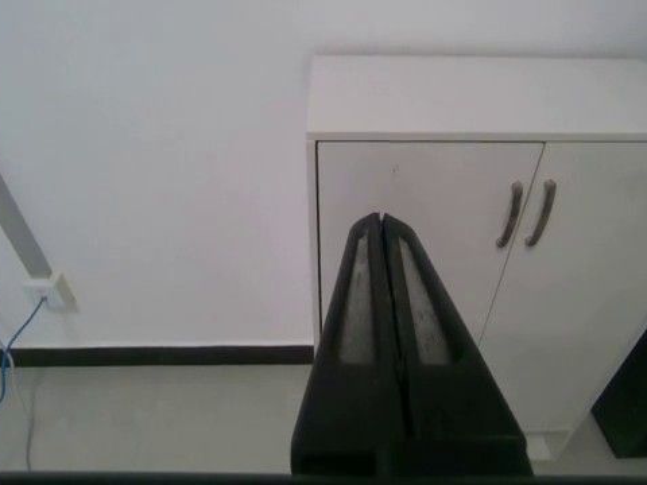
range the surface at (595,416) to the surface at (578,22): 886 millimetres
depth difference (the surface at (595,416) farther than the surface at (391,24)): 356 millimetres
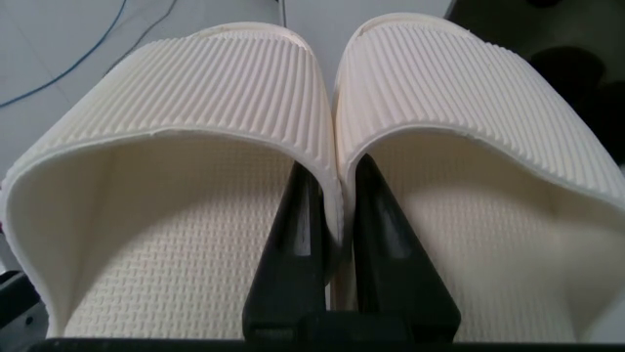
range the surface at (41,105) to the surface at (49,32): 295 millimetres
